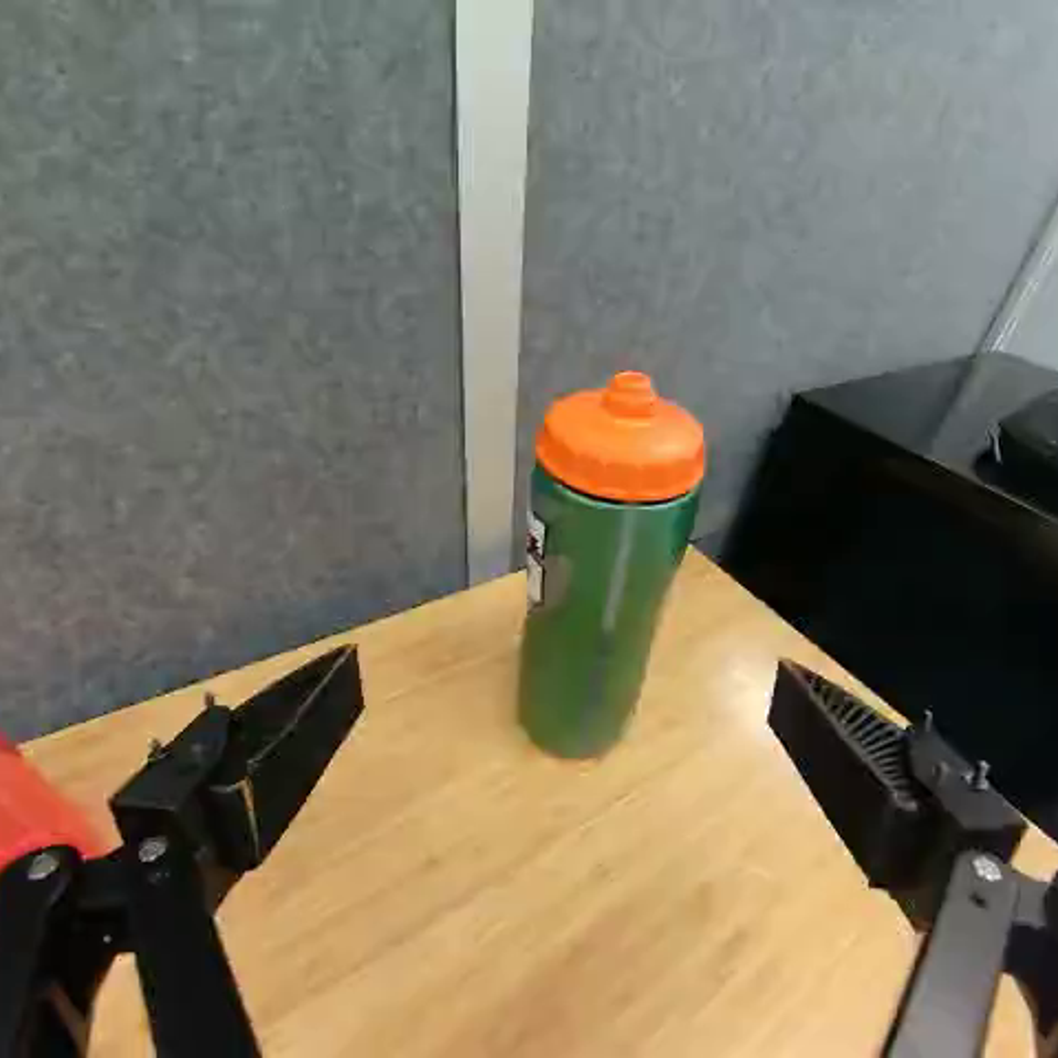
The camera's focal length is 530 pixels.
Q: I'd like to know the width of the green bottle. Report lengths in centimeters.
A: 6.4 centimetres
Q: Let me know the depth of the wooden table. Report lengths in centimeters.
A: 25.3 centimetres
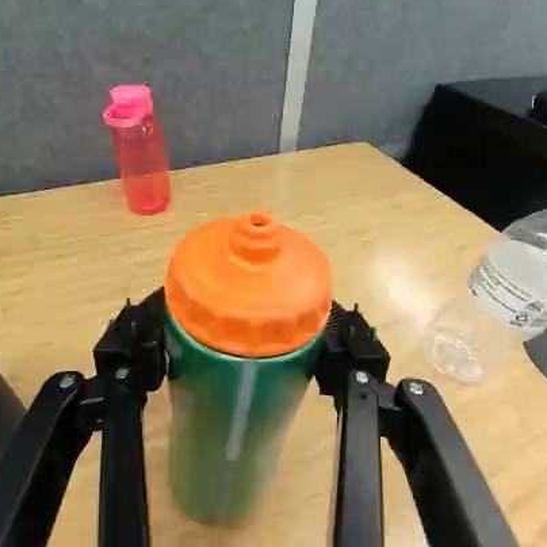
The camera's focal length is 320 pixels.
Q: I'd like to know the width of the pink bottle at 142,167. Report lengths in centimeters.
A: 6.4 centimetres
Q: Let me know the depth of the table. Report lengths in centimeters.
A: 41.1 centimetres
